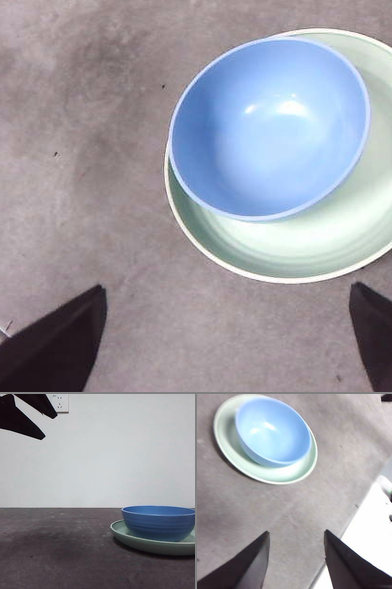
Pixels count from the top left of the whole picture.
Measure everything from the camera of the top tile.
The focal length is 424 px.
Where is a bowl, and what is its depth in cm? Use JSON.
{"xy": [267, 127], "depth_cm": 34.5}
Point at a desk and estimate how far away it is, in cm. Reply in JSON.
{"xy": [33, 112], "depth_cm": 43.2}
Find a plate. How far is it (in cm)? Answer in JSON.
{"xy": [390, 187], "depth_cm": 29.4}
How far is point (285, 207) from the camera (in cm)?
30.0
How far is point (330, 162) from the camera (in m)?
0.31
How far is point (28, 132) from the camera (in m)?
0.42
